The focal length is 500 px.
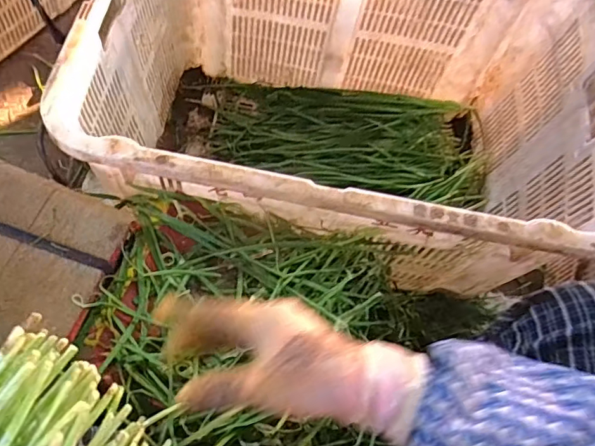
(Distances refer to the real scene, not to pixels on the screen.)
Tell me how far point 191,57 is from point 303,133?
0.279 metres

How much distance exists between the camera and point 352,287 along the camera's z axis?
0.585 metres

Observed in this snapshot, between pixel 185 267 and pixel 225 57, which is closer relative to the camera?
pixel 185 267

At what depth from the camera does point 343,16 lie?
0.902m

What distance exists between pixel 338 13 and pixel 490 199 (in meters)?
0.430

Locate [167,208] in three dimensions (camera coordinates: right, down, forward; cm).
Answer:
(-16.2, -1.7, 60.0)

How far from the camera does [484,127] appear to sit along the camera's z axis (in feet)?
3.323

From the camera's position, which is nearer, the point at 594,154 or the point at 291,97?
the point at 594,154

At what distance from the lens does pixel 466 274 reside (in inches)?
29.99

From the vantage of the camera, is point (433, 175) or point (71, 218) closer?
point (71, 218)

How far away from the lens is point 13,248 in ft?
1.669

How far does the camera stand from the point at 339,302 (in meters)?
0.565

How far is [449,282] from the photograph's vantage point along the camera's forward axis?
79.7 cm

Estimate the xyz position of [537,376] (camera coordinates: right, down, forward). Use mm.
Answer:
(155, 102, 342)

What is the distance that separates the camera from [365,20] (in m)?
0.909

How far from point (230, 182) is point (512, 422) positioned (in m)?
0.343

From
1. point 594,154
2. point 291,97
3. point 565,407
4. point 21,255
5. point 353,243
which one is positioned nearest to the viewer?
point 565,407

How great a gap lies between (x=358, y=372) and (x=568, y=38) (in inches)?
28.56

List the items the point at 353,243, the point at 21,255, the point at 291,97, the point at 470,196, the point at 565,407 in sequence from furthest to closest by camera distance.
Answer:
the point at 291,97 > the point at 470,196 > the point at 353,243 > the point at 21,255 > the point at 565,407

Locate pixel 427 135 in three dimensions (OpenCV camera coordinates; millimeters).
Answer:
(236, -160, 962)

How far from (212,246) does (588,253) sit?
0.406 meters

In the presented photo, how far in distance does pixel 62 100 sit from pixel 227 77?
525 mm

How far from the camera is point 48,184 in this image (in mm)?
549
